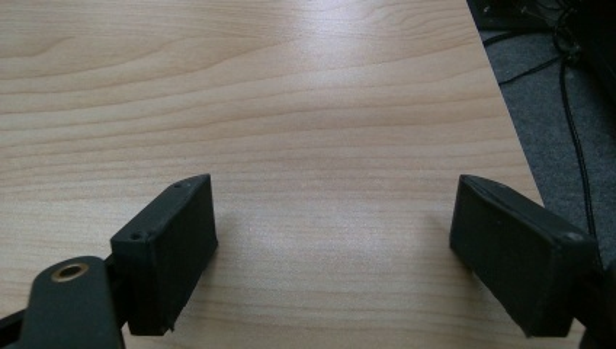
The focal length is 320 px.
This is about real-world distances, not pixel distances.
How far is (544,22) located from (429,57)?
145.4 cm

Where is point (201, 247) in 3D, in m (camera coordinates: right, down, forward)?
(-0.026, 0.018, 0.078)

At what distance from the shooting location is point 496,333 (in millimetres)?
89

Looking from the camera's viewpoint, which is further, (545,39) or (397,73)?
(545,39)

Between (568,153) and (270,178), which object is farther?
(568,153)

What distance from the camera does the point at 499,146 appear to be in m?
0.119

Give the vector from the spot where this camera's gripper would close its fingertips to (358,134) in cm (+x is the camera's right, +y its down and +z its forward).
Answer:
(1.1, -2.2, 1.0)

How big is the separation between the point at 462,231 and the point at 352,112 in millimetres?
64

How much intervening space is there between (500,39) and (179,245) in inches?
55.89

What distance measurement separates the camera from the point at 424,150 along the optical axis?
11.8cm

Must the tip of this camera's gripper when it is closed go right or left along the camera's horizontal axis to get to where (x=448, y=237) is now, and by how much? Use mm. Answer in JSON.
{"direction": "right", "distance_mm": 37}

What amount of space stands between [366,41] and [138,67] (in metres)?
0.104

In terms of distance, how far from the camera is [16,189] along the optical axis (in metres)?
0.111

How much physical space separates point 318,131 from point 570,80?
1322 millimetres

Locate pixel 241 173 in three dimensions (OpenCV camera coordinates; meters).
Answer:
(-0.024, 0.000, 0.114)

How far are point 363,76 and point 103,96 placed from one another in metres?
0.111

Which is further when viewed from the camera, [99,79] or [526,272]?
[99,79]

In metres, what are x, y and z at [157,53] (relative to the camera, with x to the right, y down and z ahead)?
(-0.069, -0.056, 0.145)

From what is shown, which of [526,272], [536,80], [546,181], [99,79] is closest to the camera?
[526,272]

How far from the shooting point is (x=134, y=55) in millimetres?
144

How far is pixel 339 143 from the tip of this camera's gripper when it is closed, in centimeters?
2.0

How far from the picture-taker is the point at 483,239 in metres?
0.076

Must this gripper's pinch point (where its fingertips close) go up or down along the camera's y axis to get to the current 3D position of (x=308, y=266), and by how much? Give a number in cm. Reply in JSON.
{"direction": "down", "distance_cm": 2.2}

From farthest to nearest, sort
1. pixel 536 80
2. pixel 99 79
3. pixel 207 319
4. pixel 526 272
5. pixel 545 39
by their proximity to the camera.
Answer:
pixel 545 39 → pixel 536 80 → pixel 99 79 → pixel 207 319 → pixel 526 272

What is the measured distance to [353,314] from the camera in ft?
0.301

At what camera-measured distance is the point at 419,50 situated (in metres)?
0.144

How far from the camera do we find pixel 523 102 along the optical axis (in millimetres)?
1021
